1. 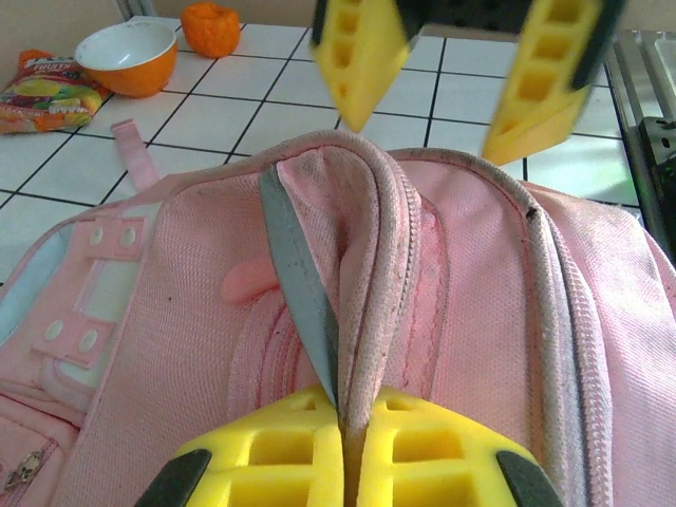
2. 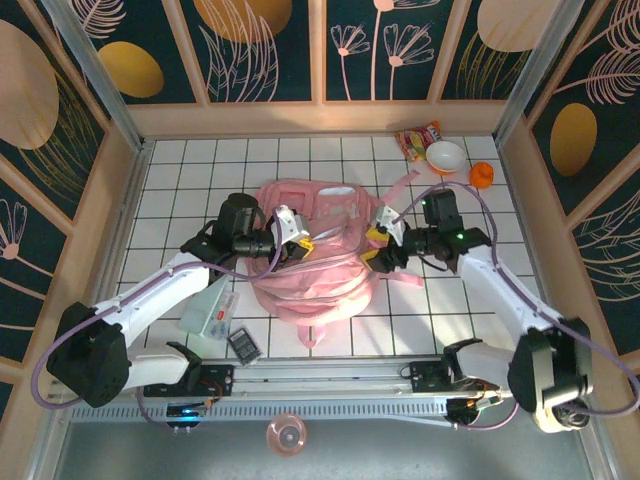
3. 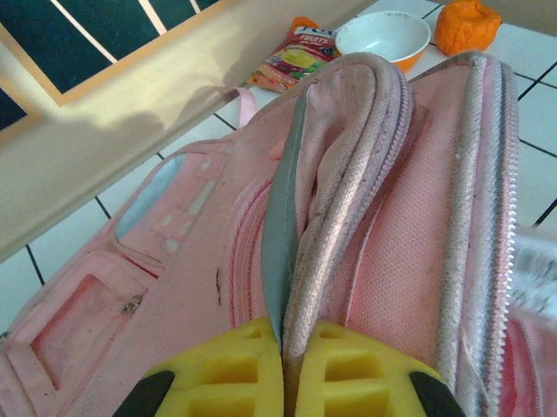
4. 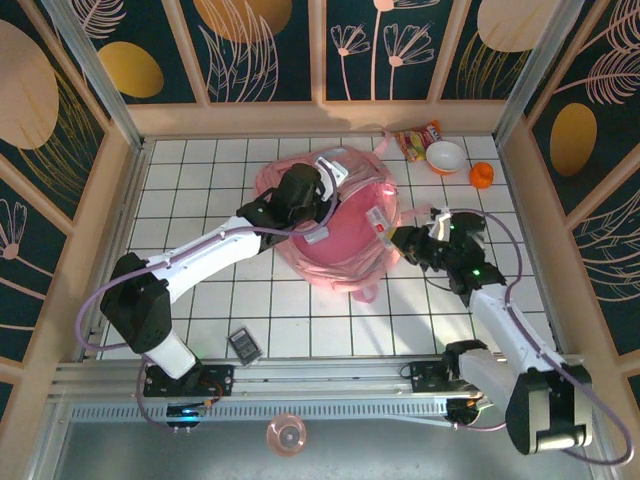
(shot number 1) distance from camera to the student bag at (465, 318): 0.104 metres
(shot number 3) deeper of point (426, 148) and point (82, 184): Point (82, 184)
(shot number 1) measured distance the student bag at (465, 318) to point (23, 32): 0.699 metres
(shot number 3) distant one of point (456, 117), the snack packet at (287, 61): The snack packet at (287, 61)
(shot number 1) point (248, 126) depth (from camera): 0.476 metres
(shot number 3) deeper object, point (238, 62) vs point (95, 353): Point (238, 62)
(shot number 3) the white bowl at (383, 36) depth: 0.474 metres
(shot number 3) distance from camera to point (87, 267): 0.350 metres
